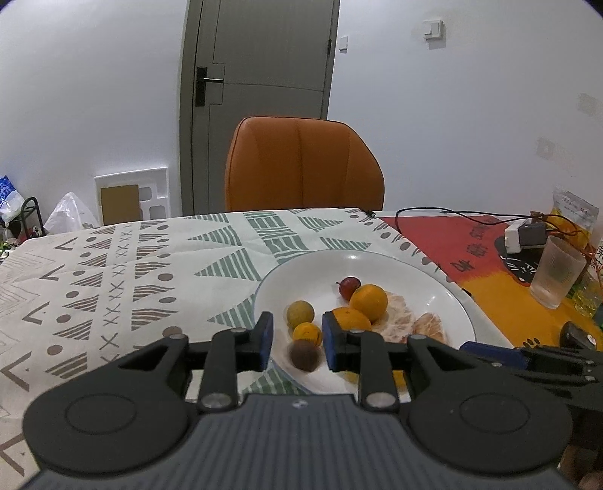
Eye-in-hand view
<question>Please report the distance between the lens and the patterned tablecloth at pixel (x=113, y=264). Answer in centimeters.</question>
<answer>about 30.8 centimetres</answer>
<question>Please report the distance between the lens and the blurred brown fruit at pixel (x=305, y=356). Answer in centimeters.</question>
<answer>about 21.2 centimetres</answer>
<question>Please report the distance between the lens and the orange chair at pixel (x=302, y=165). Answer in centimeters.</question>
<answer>about 76.4 centimetres</answer>
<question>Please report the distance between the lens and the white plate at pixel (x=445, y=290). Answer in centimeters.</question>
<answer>about 27.2 centimetres</answer>
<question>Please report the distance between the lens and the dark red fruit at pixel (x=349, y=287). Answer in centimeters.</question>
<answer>about 28.8 centimetres</answer>
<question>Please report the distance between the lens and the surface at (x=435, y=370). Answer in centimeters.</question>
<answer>about 6.8 centimetres</answer>
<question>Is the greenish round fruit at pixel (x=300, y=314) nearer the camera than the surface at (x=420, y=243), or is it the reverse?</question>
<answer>the greenish round fruit at pixel (x=300, y=314)</answer>
